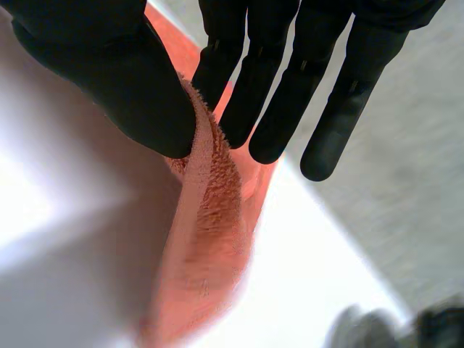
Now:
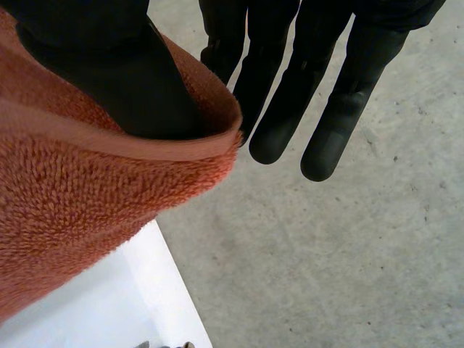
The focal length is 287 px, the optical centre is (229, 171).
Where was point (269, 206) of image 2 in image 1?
[457, 106]
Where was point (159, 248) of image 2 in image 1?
[306, 197]
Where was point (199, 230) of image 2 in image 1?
[352, 165]
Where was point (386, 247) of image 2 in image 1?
out of view
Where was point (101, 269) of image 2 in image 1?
[266, 221]
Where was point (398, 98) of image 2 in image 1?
out of view
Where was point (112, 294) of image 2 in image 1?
[289, 251]
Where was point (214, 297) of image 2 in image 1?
[392, 247]
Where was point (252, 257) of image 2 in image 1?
[442, 184]
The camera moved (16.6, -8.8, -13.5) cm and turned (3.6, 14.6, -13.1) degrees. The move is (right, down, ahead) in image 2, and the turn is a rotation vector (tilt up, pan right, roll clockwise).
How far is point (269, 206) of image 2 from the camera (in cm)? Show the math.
In image 1: (457, 106)
Lens distortion: small
Without the rotation = (457, 106) rotated by (-3.6, -14.6, 13.1) degrees = (361, 170)
Shift in x = 361 − 269 = 92 px
Pixels from centre = 361 − 229 = 132 px
Depth = (focal length × move right − pixels from centre × move ahead) ÷ shift = (287 × 16.6 − 132 × (-13.5)) ÷ 92 = (4764.2 − (-1782)) ÷ 92 = 6546.2 ÷ 92 = 71.2 cm
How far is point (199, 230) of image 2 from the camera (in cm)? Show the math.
In image 1: (352, 165)
Lens distortion: small
Without the rotation = (352, 165) rotated by (-3.6, -14.6, 13.1) degrees = (270, 201)
Shift in x = 270 − 199 = 71 px
Pixels from centre = 270 − 229 = 41 px
Depth = (focal length × move right − pixels from centre × move ahead) ÷ shift = (287 × 16.6 − 41 × (-13.5)) ÷ 71 = (4764.2 − (-553.5)) ÷ 71 = 5317.7 ÷ 71 = 74.9 cm
